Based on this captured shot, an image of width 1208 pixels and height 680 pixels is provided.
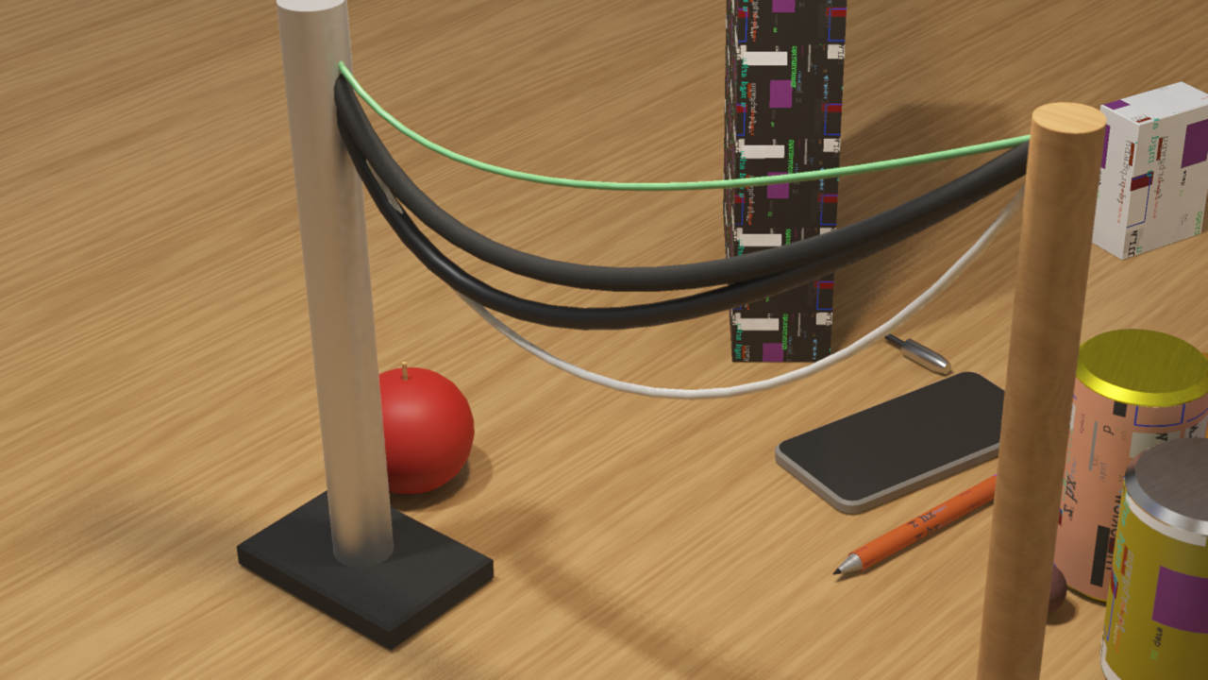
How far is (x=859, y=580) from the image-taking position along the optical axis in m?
1.02

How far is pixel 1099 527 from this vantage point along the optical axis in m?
0.97

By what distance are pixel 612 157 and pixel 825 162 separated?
329 mm

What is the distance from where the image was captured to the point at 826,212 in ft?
3.75

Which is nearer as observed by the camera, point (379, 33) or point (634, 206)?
point (634, 206)

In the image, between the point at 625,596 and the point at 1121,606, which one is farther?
the point at 625,596

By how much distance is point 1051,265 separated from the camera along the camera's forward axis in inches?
26.15

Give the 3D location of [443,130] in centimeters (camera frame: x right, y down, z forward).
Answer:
(-11.6, -15.1, 147.7)

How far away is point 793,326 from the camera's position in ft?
3.88

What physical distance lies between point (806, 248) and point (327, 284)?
272 millimetres

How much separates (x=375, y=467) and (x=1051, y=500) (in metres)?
0.38

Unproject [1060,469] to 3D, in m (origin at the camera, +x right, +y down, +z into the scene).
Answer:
(0.158, 0.045, 0.709)

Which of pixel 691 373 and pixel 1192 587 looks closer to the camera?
pixel 1192 587

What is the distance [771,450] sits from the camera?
111.7cm

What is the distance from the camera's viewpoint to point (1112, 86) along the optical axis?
1525 millimetres

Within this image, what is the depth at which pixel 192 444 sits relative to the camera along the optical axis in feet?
3.71

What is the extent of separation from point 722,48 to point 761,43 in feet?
1.68
